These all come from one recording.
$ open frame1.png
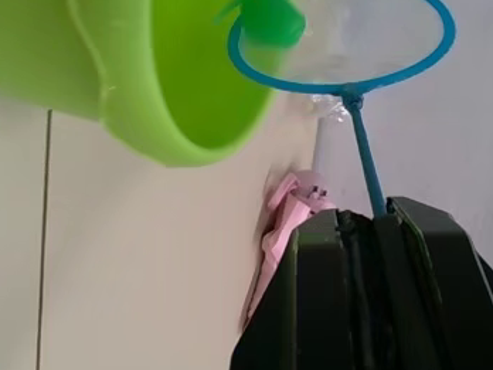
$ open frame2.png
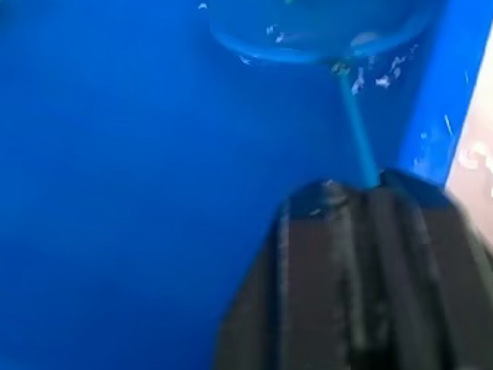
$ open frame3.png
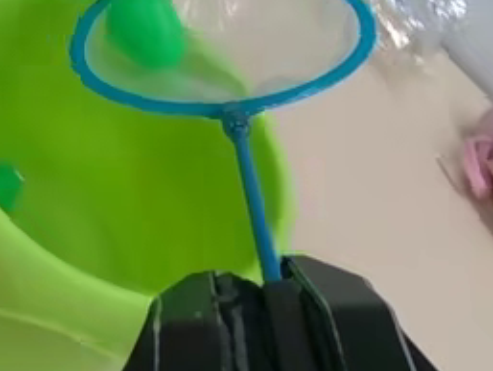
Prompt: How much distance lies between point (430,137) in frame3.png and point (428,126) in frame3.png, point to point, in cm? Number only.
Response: 1

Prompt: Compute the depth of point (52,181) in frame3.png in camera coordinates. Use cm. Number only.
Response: 27

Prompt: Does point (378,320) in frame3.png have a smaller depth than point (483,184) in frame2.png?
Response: yep

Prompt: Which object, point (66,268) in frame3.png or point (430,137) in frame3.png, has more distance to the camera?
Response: point (430,137) in frame3.png

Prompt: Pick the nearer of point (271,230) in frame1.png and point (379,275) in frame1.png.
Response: point (379,275) in frame1.png

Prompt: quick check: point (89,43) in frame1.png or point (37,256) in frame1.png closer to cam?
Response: point (89,43) in frame1.png

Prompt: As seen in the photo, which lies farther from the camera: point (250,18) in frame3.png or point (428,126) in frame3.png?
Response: point (428,126) in frame3.png

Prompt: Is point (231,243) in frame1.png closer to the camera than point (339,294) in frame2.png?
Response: nope

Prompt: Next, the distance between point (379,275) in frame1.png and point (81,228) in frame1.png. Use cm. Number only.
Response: 26

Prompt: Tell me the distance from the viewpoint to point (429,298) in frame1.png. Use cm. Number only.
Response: 6

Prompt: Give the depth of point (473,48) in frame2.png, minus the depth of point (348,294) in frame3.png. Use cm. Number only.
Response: 3

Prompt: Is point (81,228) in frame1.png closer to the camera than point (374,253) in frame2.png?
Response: nope

